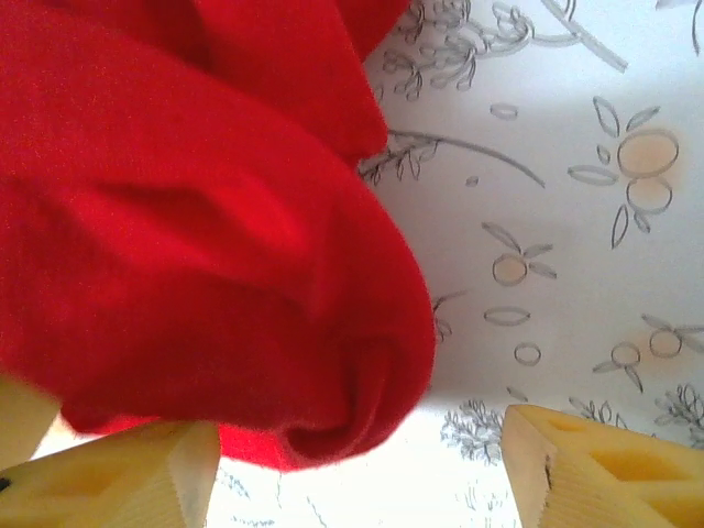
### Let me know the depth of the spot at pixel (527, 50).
The camera is 11.0 cm from the spot at pixel (527, 50).

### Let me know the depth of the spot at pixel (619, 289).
The camera is 10.6 cm from the spot at pixel (619, 289).

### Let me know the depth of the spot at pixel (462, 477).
The camera is 12.0 cm from the spot at pixel (462, 477).

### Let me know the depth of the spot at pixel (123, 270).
The camera is 7.0 cm from the spot at pixel (123, 270).

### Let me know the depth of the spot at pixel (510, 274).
The camera is 11.4 cm from the spot at pixel (510, 274).

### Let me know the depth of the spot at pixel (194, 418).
The camera is 8.1 cm from the spot at pixel (194, 418).

